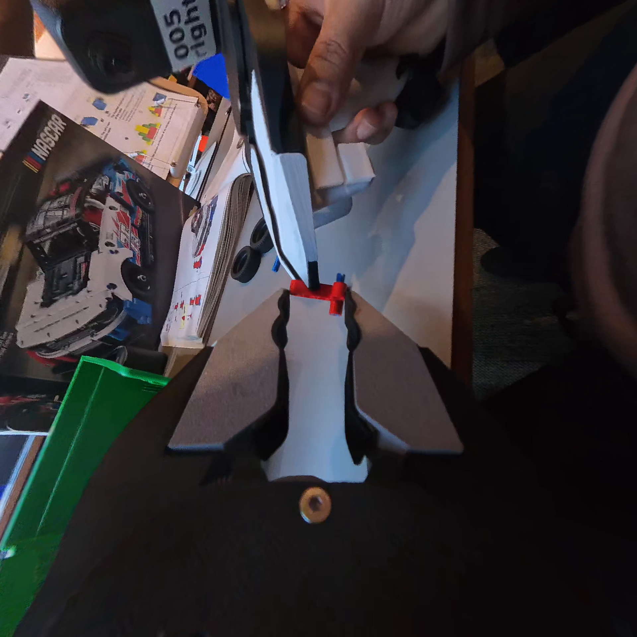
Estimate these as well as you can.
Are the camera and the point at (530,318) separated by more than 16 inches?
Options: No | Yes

Yes

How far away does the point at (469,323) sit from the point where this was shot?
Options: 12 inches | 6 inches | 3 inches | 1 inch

6 inches

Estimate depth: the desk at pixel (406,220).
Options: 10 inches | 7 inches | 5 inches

7 inches

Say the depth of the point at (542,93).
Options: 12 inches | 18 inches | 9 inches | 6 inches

9 inches

